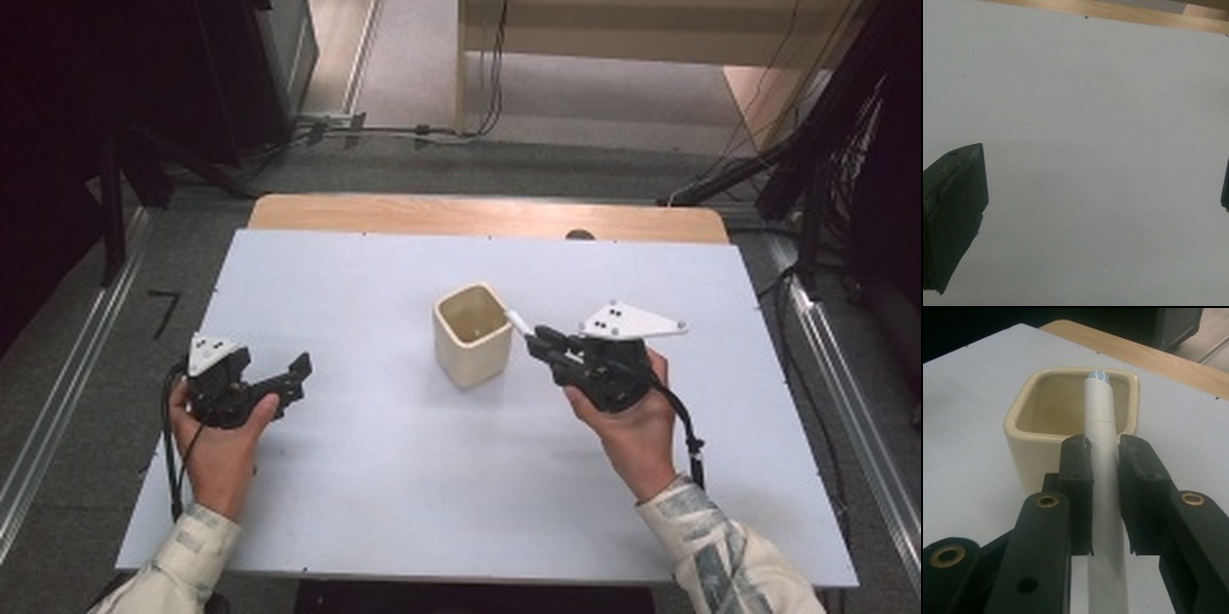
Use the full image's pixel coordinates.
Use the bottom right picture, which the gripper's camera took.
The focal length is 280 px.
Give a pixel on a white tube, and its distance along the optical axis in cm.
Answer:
(1103, 493), 9.2 cm

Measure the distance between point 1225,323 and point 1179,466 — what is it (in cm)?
236.7

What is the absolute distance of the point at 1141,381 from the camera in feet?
1.24

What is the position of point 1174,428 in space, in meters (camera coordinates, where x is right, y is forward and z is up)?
(0.113, 0.314, 0.037)

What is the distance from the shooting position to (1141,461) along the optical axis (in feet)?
0.28

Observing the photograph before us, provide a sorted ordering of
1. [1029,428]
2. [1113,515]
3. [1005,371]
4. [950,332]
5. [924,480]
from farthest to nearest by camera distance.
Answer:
[950,332] > [1005,371] > [924,480] > [1029,428] > [1113,515]

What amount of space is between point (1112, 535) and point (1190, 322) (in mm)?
2112

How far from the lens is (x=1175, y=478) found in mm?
267

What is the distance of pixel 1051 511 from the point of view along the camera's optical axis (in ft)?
0.23

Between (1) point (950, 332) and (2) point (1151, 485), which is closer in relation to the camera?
(2) point (1151, 485)

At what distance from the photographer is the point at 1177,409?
1.103 feet

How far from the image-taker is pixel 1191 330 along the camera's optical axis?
188.5cm

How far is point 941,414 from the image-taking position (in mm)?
360

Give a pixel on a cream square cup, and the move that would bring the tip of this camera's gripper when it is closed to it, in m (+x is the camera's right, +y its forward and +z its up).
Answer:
(1033, 433), offset (-0.036, 0.049, 0.022)

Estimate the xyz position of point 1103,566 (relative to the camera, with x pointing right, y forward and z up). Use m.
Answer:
(0.008, 0.084, -0.032)

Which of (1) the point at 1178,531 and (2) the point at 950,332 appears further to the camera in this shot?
(2) the point at 950,332

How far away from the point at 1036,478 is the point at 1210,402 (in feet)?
0.85

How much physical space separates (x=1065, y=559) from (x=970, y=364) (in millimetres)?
459

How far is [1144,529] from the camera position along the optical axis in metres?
0.08
